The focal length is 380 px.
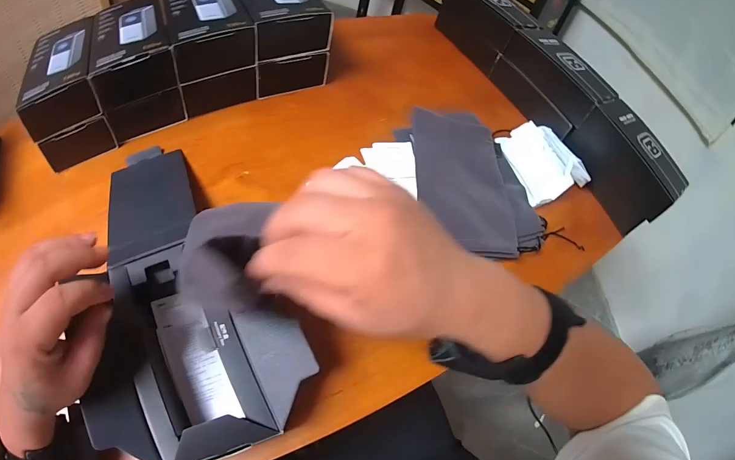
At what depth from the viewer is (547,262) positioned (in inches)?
17.42

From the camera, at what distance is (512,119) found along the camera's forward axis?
0.552 metres

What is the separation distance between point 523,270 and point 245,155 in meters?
0.368

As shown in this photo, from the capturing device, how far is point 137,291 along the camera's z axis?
27.9 centimetres

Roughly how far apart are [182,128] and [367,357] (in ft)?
1.202

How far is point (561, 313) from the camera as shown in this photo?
0.765 feet

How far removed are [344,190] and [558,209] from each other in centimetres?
39.9

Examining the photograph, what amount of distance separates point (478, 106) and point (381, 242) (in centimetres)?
46.0

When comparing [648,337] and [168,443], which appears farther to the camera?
[648,337]

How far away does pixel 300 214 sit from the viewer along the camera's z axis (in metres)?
0.194

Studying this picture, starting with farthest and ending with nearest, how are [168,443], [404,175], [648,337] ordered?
[648,337]
[404,175]
[168,443]

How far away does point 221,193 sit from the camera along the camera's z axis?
0.400 meters

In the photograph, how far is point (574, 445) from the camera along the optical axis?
253 millimetres

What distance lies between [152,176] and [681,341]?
3.827 feet

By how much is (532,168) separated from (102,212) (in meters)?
0.543

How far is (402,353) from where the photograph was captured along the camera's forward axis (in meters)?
0.356

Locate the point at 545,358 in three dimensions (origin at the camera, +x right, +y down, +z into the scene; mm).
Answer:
(127, 91, 235)

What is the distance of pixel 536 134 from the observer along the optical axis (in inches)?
20.35

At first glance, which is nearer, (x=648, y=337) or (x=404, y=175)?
(x=404, y=175)

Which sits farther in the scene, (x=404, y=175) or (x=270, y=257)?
(x=404, y=175)

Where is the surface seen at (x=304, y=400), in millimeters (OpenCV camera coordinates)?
(-57, 154, 311)

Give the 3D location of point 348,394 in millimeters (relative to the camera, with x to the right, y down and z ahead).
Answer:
(-17, 150, 318)

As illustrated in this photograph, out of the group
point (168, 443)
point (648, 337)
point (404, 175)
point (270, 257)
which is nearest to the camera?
point (270, 257)
